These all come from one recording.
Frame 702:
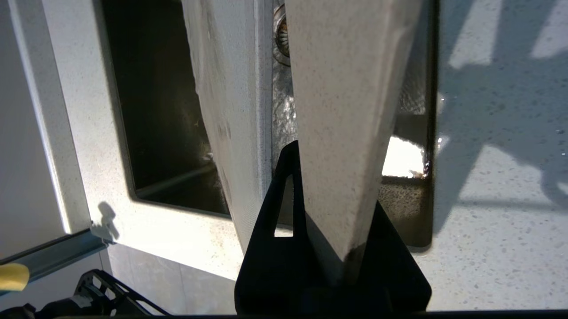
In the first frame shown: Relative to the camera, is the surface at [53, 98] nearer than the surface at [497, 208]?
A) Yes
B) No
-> B
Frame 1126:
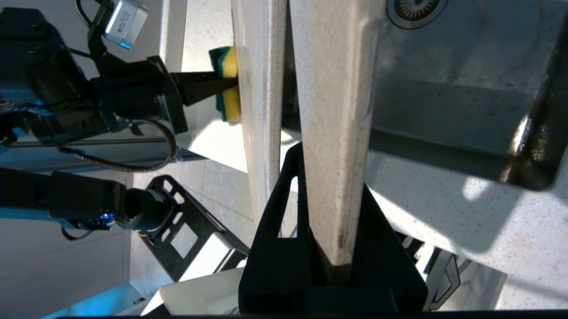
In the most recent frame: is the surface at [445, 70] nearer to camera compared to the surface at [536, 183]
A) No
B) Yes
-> A
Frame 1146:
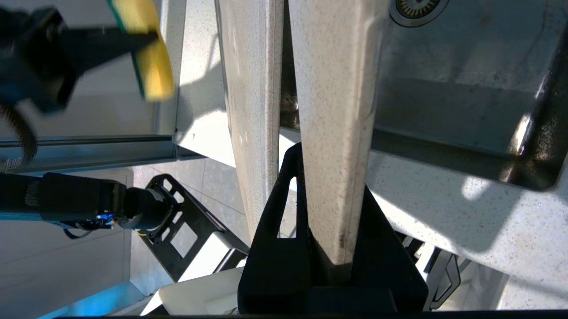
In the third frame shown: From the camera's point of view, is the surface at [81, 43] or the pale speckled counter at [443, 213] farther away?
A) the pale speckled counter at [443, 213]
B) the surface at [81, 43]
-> A
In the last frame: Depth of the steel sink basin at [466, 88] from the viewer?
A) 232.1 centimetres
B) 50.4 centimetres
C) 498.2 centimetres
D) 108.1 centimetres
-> B
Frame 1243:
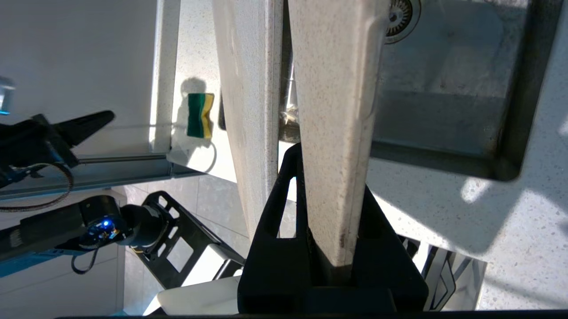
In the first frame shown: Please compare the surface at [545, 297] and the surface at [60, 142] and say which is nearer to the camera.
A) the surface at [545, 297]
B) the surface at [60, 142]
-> A
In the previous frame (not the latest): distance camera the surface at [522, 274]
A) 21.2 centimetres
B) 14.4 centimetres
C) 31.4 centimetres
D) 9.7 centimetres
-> C
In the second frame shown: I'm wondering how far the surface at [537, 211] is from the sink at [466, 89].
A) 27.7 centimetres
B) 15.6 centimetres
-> A
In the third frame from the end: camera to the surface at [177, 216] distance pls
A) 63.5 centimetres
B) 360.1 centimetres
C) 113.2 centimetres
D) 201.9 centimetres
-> A
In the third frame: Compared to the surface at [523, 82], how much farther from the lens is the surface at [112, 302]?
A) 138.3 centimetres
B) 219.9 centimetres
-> B
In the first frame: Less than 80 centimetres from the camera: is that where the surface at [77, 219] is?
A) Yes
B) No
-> A
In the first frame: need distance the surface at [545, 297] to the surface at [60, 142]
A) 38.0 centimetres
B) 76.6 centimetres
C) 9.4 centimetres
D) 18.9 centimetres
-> B
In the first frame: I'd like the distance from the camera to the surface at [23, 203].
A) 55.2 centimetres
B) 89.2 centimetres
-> A
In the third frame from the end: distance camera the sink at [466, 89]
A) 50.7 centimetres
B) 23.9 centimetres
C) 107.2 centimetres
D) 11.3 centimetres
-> A
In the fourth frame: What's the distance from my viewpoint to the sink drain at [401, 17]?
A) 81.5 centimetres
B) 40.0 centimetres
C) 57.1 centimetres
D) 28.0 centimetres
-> C
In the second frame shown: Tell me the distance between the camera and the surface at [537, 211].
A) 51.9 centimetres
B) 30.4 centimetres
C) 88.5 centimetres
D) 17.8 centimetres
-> B
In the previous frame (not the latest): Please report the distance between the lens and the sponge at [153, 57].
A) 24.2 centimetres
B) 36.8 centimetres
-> A
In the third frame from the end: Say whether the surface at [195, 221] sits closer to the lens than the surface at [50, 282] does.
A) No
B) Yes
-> B
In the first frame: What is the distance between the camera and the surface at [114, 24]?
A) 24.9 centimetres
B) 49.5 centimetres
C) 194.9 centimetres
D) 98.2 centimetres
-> B
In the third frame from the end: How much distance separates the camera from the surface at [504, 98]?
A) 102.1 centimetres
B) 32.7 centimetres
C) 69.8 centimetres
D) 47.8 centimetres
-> D
